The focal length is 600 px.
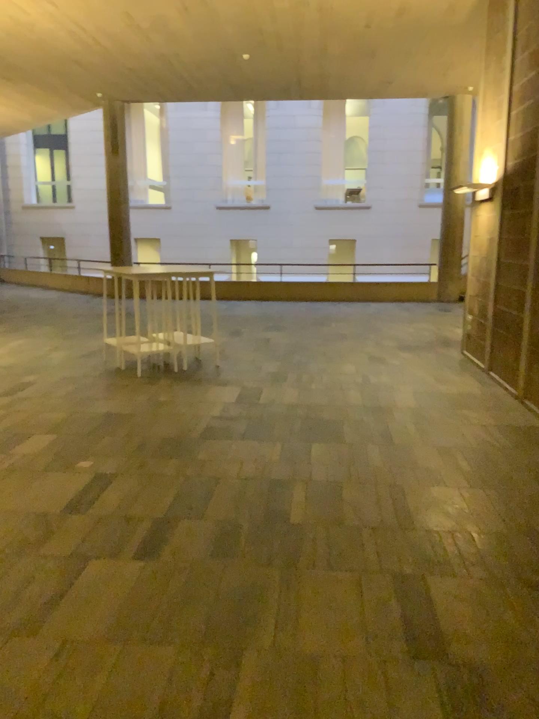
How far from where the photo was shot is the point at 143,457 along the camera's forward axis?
4266 millimetres

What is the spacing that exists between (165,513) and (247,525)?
487 millimetres

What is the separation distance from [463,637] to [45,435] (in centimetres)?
343

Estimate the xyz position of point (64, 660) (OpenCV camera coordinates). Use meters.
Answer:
(-0.76, 1.16, 2.25)

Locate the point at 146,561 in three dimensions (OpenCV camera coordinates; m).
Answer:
(-0.60, 1.02, 2.93)

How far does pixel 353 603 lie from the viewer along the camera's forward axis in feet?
8.55

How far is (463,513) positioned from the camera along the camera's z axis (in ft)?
11.3

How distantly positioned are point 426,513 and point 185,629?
1.61 m

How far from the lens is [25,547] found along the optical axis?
3.06m

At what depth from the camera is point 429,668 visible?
221 cm

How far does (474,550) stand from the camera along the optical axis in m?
3.06

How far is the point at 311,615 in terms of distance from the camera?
99.4 inches

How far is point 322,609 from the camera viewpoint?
8.41 ft

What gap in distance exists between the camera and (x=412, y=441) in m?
4.64

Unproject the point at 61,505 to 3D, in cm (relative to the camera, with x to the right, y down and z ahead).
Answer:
(-121, 90, 352)

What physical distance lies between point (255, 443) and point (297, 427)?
0.52m

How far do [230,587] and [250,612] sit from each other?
8.1 inches
